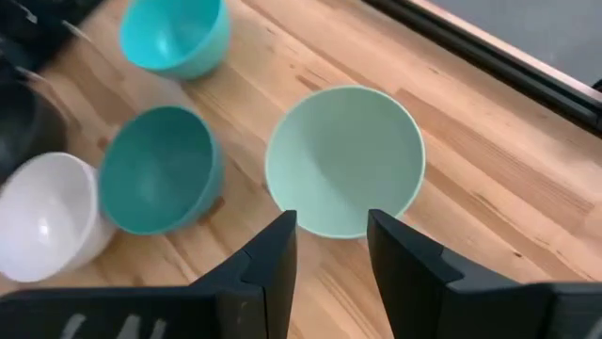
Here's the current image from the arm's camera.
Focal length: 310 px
<question>Camera distance of the mint bowl at pixel 343,160?</question>
<answer>about 0.35 meters</answer>
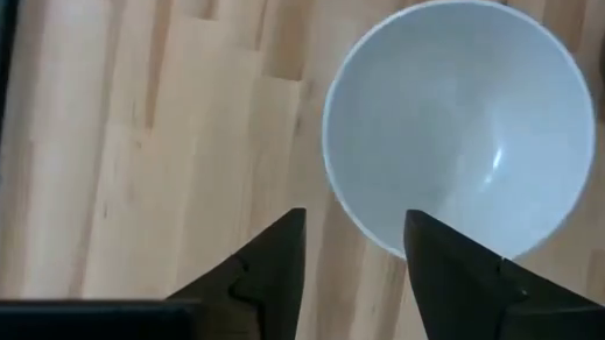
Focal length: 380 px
<question>Camera distance of the white bowl at pixel 458,125?</question>
<answer>about 0.26 meters</answer>
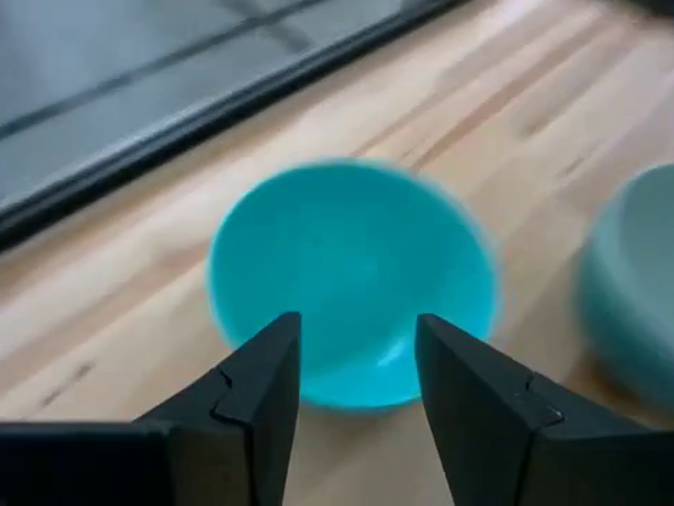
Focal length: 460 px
<question>Camera distance of the lone teal bowl at pixel 350,281?</question>
<answer>about 0.30 meters</answer>
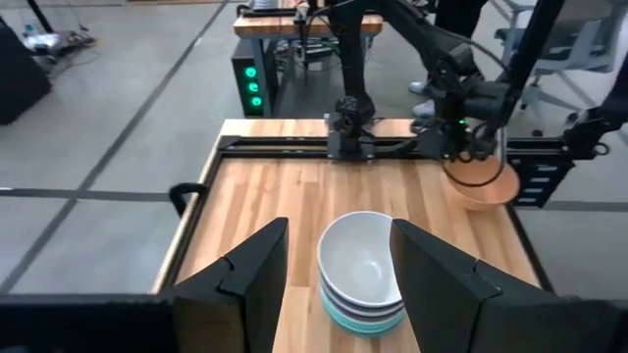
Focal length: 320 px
<question>Camera distance of the pink bowl at pixel 498,186?</question>
<answer>about 0.70 meters</answer>
